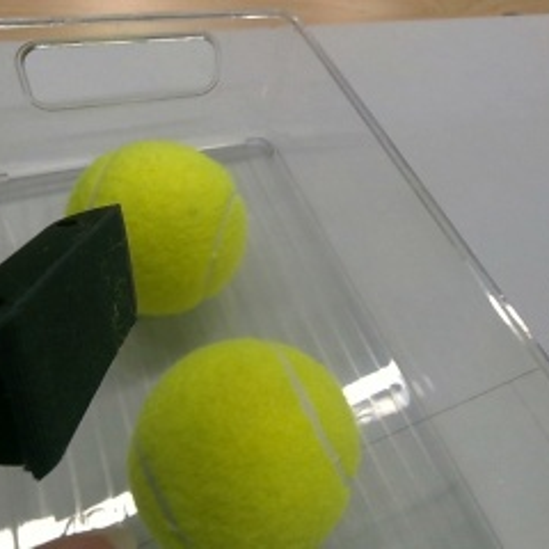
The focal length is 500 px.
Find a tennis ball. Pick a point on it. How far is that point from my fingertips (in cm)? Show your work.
Where the fingertips would meet: at (335, 252), depth: about 10.8 cm
Tennis ball: at (170, 186), depth: about 17.3 cm
Ahead = object depth - fingertip depth = 17.3 - 10.8 = 6.5 cm
Right of the fingertips: about -5.4 cm
Down from the fingertips: about -2.6 cm
Straight-line distance = sqrt(ahead^2 + right^2 + down^2) = sqrt(6.5^2 + (-5.4)^2 + (-2.6)^2) = 8.8 cm
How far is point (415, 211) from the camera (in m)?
0.186
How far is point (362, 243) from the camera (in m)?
0.248
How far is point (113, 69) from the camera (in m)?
0.266
